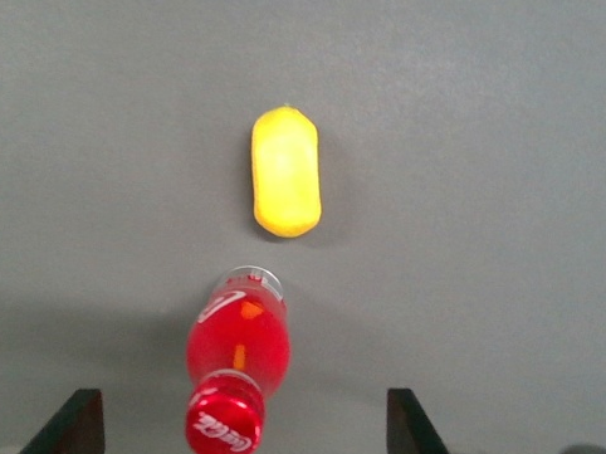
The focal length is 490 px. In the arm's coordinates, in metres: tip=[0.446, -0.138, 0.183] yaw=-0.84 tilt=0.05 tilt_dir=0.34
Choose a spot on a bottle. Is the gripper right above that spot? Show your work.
Bottle: pixel (236, 350)
Going straight down, the gripper lands at: (242, 369)
Error right in the picture: about -0.003 m
Error up in the picture: about -0.001 m
Picture right, in the arm's axes = (cos(yaw), sin(yaw)) = (cos(-0.84), sin(-0.84)) = (0.667, -0.745)
Picture up, in the arm's axes = (-sin(yaw), cos(yaw)) = (0.745, 0.667)
Move = error right * picture right + error up * picture up = -0.003 * (0.667, -0.745) + (-0.001) * (0.745, 0.667) = (-0.003, 0.002) m
Goal = tip + move = (0.446, -0.138) + (-0.003, 0.002) = (0.443, -0.136) m
Length of the move = sqrt((-0.003)^2 + 0.002^2) = 0.004 m
Lined up (within 0.02 m)? 0.004 < 0.02, so yes
